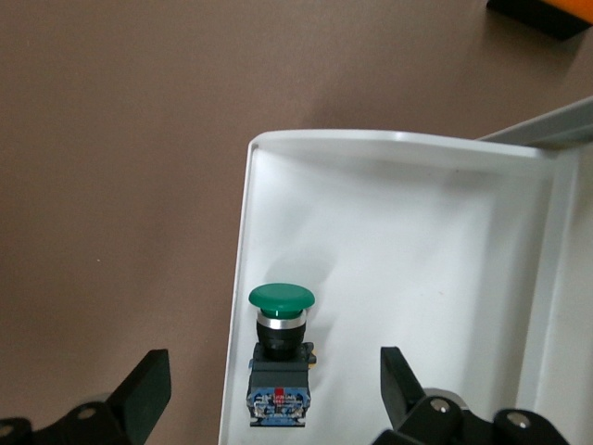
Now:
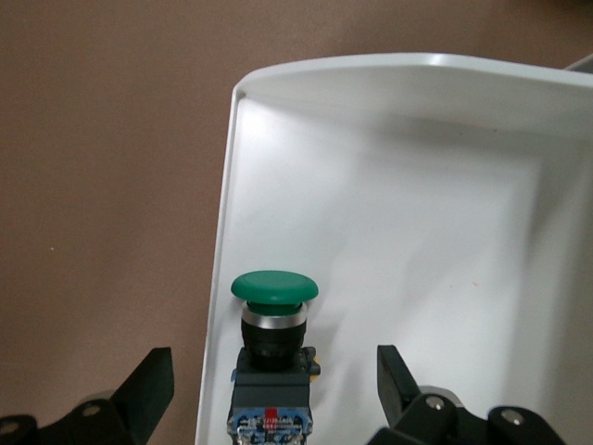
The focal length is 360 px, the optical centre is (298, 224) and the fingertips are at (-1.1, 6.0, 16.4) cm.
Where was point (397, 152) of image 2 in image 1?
[379, 190]
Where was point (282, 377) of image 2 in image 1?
[287, 365]
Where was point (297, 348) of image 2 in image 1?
[299, 343]
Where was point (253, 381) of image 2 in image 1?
[265, 368]
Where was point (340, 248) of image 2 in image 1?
[333, 266]
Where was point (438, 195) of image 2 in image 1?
[411, 222]
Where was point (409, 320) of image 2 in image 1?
[388, 321]
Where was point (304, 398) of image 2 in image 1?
[304, 380]
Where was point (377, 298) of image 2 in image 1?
[363, 304]
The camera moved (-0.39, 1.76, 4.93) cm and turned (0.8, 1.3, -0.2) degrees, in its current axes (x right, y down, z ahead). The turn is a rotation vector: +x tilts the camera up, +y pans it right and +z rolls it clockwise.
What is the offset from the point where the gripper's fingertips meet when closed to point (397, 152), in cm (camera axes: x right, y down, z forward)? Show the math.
Same point in image 1: (379, 190)
Lens distortion: small
Corrected for the turn = (379, 190) rotated by (-0.8, -1.3, 0.2) degrees = (370, 195)
Disparity in y = 195 - 152 = 43 px
Pixels from centre = 195 - 224 = -29 px
Depth = (focal length * move down - pixels from centre * move ahead) / disparity = (360 * 1.76 - (-29) * 4.93) / 43 = (633.6 - (-142.97)) / 43 = 776.57 / 43 = 18.1 cm
Right of the camera = (x - centre x) * depth / focal length = (397 - 298) * 18.1 / 360 = 5.0 cm
Down from the camera = (y - centre y) * depth / focal length = (152 - 224) * 18.1 / 360 = -3.6 cm
Offset = (right, down, depth) - fingertips = (5.0, -3.6, 18.1) - (-1.1, 6.0, 16.4) = (6.1, -9.6, 1.7) cm
Would the fingertips close on that exact spot? no
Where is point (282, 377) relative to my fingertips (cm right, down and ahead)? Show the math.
Same point in image 1: (287, 365)
Lens distortion: small
Corrected for the turn = (287, 365) rotated by (-0.8, -1.3, 0.2) degrees = (278, 371)
Disparity in y = 371 - 377 = -6 px, too small to triangulate
Estimated depth ~ 15.2 cm
Right of the camera = (x - centre x) * depth / focal length = (282 - 298) * 15.2 / 360 = -0.7 cm
Down from the camera = (y - centre y) * depth / focal length = (377 - 224) * 15.2 / 360 = 6.5 cm
Offset = (right, down, depth) - fingertips = (-0.7, 6.5, 15.2) - (-1.1, 6.0, 16.4) = (0.4, 0.5, -1.2) cm
Would the fingertips close on that exact spot? yes
